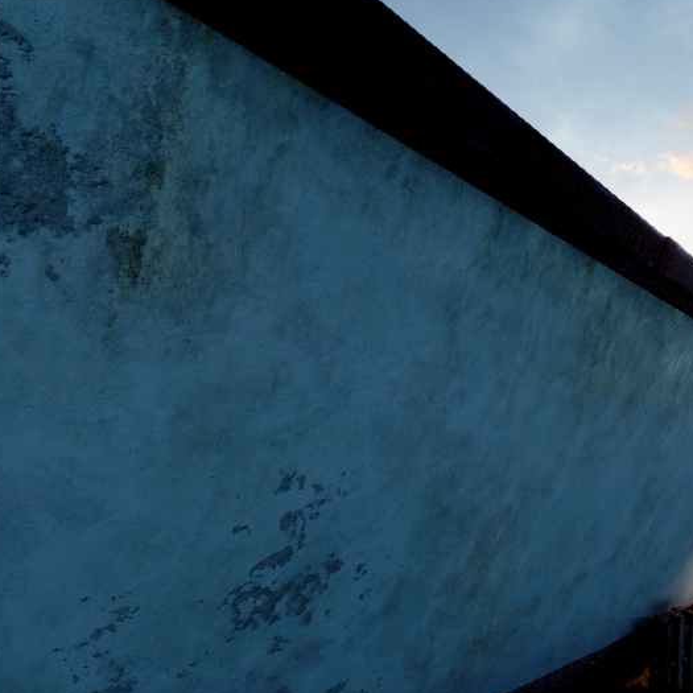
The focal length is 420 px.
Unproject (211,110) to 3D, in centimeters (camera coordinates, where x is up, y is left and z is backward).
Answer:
(62, 35, -111)

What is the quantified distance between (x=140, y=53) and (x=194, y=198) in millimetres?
336

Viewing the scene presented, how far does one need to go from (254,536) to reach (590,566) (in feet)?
10.1

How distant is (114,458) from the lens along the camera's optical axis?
128cm

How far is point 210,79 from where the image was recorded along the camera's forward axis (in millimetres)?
1089

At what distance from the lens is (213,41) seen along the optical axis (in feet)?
3.50

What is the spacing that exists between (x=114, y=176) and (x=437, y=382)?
137 centimetres

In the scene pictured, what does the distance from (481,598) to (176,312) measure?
255 cm

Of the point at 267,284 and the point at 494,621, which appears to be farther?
the point at 494,621

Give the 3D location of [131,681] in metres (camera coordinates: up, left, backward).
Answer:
(-1.19, 0.77, -1.56)

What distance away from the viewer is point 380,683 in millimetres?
2365

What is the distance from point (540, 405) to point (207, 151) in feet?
6.67

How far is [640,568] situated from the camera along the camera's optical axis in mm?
4001

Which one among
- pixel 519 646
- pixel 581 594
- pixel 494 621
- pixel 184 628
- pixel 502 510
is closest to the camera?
pixel 184 628

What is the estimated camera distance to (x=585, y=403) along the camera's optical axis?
252 centimetres

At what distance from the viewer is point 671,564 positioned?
4.47 meters

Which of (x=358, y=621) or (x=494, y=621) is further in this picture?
(x=494, y=621)

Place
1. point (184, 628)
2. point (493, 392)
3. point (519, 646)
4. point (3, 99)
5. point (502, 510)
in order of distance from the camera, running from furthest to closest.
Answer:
1. point (519, 646)
2. point (502, 510)
3. point (493, 392)
4. point (184, 628)
5. point (3, 99)

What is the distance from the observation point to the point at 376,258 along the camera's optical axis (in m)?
1.49

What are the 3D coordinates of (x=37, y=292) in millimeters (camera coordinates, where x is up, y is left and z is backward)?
(134, 754, -1061)

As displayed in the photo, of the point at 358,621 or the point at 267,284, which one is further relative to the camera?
the point at 358,621

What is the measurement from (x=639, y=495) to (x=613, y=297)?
6.81 feet

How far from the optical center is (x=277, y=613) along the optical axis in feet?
5.93
